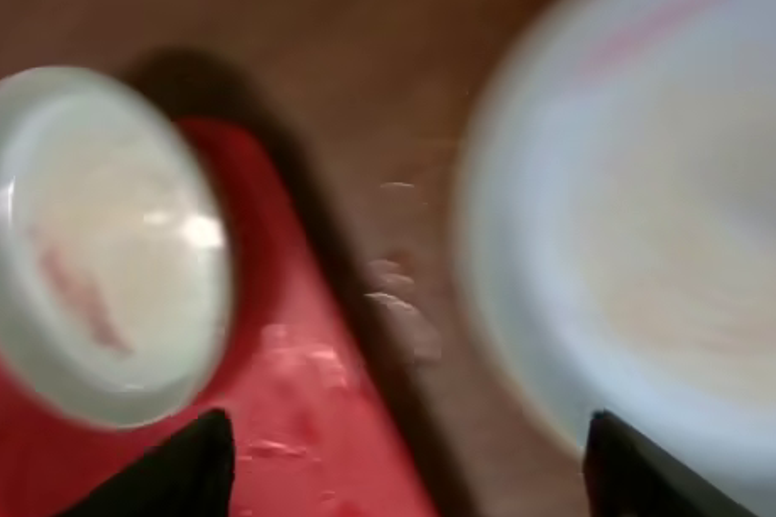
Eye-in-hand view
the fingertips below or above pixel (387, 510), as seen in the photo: Above
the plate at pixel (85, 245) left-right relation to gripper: Left
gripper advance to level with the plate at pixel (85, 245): 19.1 centimetres
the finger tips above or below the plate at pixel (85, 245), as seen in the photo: Below
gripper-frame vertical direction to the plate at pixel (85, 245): Down
